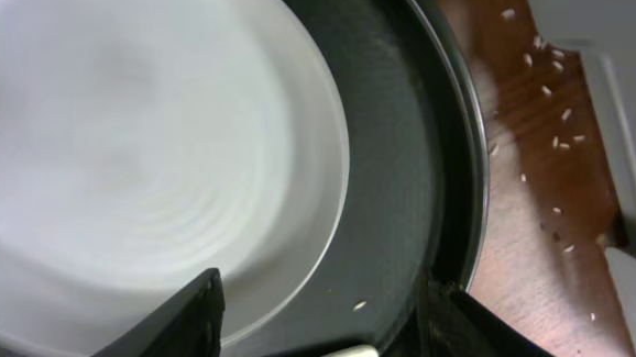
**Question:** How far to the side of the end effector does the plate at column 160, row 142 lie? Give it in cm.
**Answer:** left: 7.6 cm

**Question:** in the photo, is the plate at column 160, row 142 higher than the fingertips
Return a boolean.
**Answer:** true

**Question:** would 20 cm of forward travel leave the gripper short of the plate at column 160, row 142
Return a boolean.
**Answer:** false

